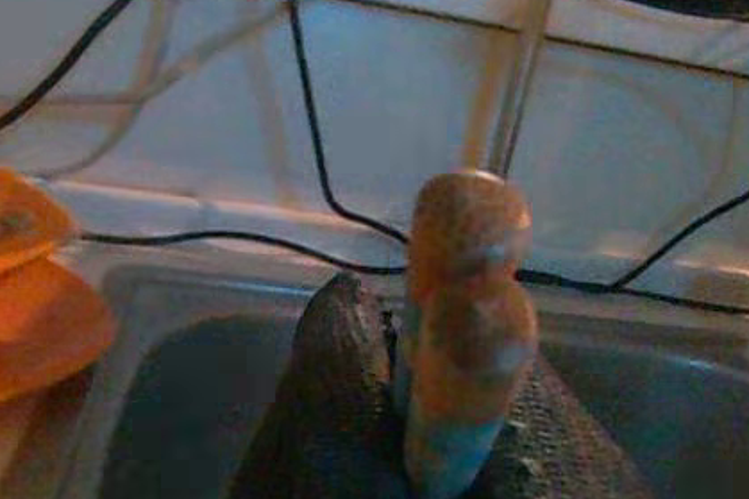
Q: distance from camera to the chopsticks at (x=462, y=313)? I need it in meters. No need to be exact.
A: 0.06 m.
Q: What does the chopsticks at (x=462, y=313) measure lengthwise? I need it in meters. No need to be exact.
A: 0.03 m.
